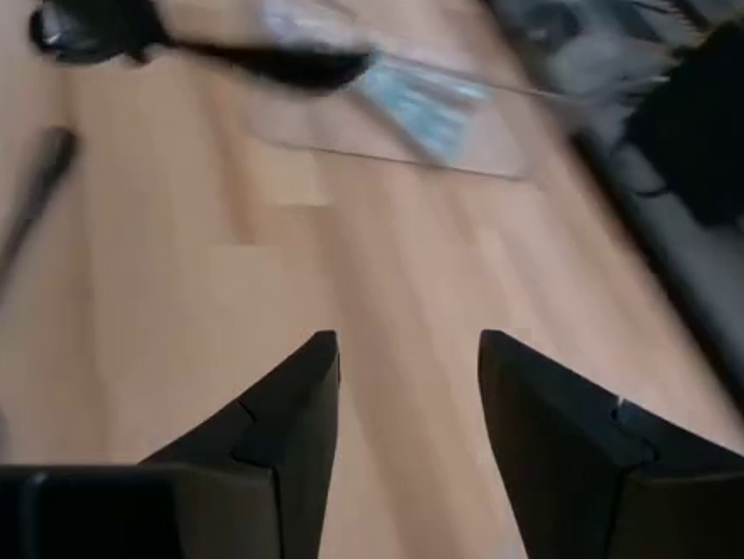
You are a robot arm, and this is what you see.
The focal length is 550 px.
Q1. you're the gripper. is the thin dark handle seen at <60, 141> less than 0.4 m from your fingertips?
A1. Yes

